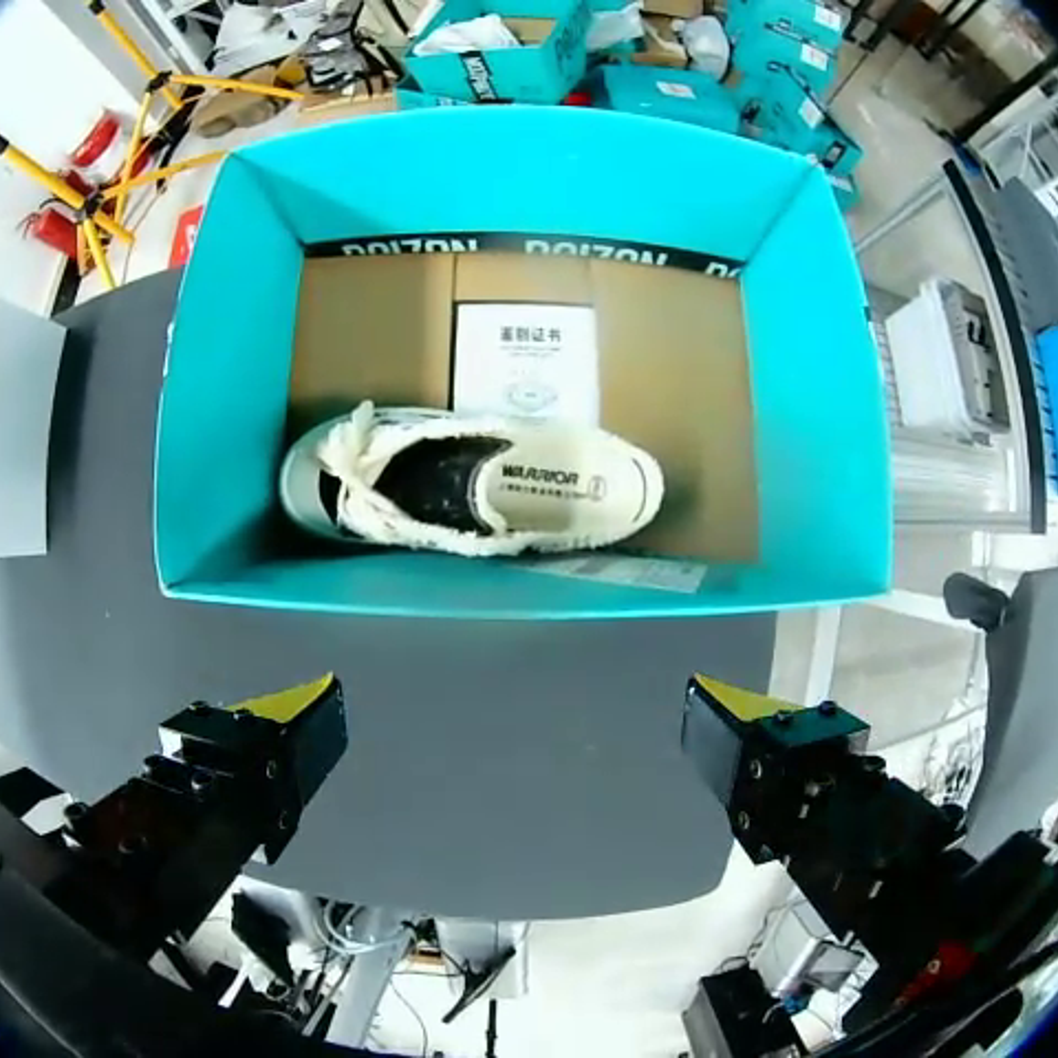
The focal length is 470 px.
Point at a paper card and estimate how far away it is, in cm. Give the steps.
Location: (527, 358)
Opposite edges: (454, 358), (597, 365)
Apparent span = √((597 - 454)² + (365 - 358)²) = 143 px
True span ≈ 11.1 cm
Depth = focal length × true span / apparent span = 470 × 11.1 / 143 = 36.5 cm
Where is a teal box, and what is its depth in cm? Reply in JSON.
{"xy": [298, 192], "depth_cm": 24.8}
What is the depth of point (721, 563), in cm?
33.3
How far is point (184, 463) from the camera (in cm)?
21.2
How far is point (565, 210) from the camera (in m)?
0.28
